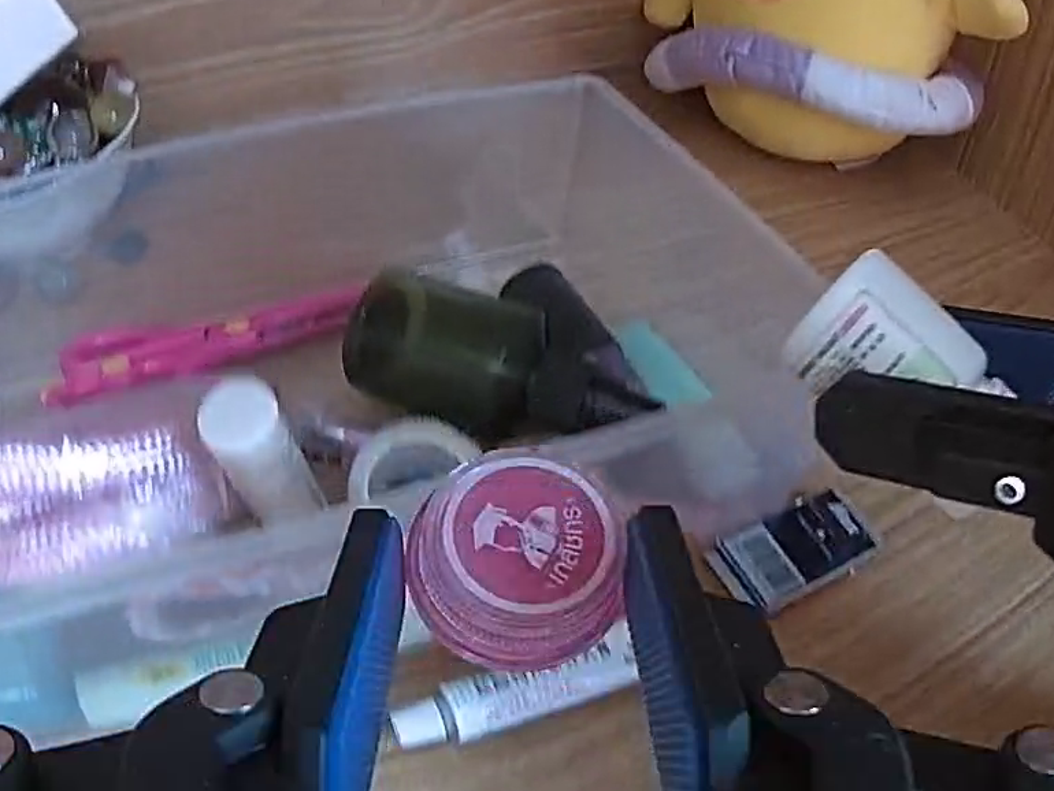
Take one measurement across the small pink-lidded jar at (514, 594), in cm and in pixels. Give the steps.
Physical size ≈ 3.3 cm
Endpoints: (514, 452), (514, 671)
Size in pixels = 671 - 452 = 219 px
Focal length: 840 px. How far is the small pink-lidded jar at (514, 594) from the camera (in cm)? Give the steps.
Depth = focal length × physical size / size in pixels = 840 × 3.3 / 219 = 12.7 cm
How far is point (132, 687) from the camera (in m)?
0.172
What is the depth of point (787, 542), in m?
0.237
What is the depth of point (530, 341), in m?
0.246
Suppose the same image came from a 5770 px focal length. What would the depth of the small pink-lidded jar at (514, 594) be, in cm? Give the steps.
Depth = focal length × physical size / size in pixels = 5770 × 3.3 / 219 = 86.9 cm
